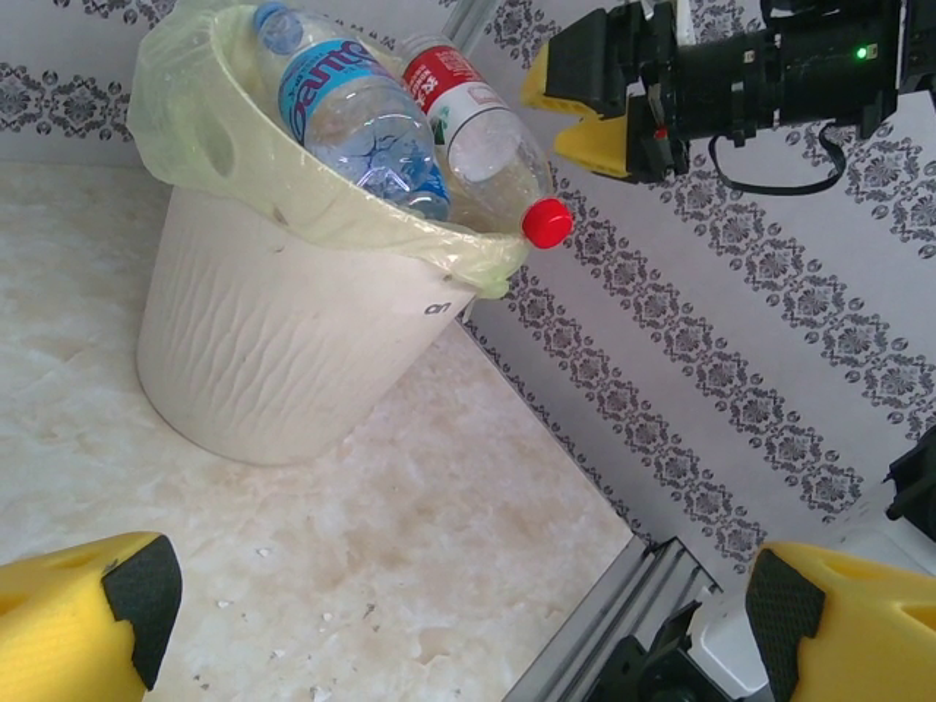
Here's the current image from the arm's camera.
How far should you strafe to line up with the red-labelled bottle at (476, 132) in m? Tell me briefly. -> About 0.010 m right.
Estimate how much forward motion is left before the fingertips draw level with the red-labelled bottle at (476, 132). Use m. Tell me briefly. -> Estimated 0.406 m.
Which vertical way does the arm shift, in its camera's picture, to aim straight at the red-labelled bottle at (476, 132)? Tell me briefly. -> Needs to go up.
